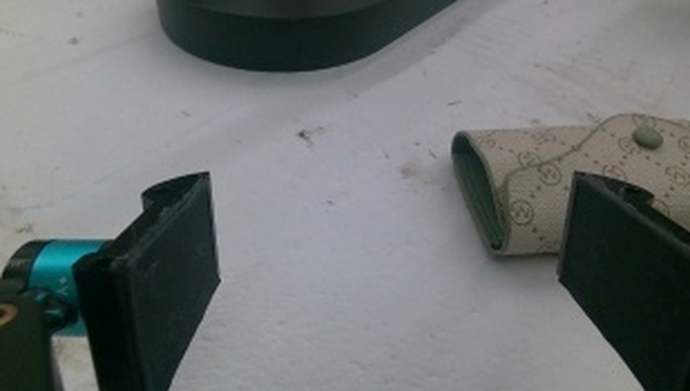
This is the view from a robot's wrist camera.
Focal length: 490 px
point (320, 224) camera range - 18.6 centimeters
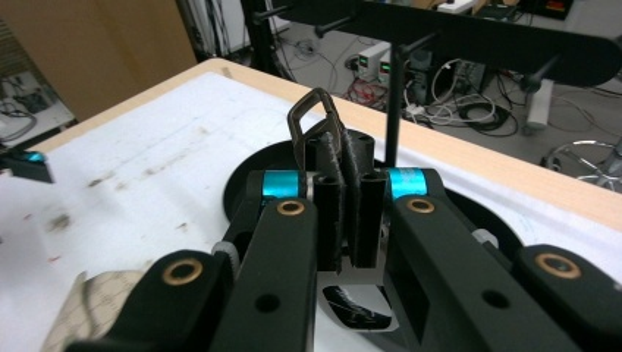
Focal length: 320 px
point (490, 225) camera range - 28.5 centimeters
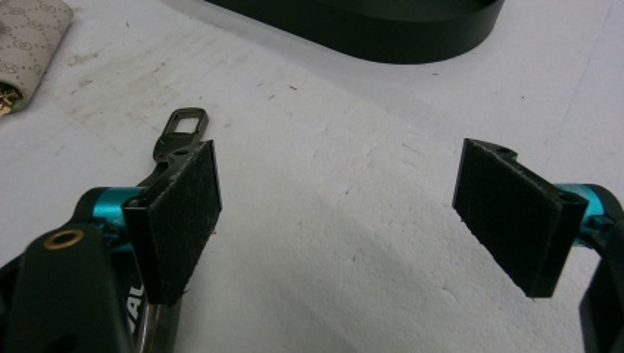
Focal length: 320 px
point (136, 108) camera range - 19.2 centimeters
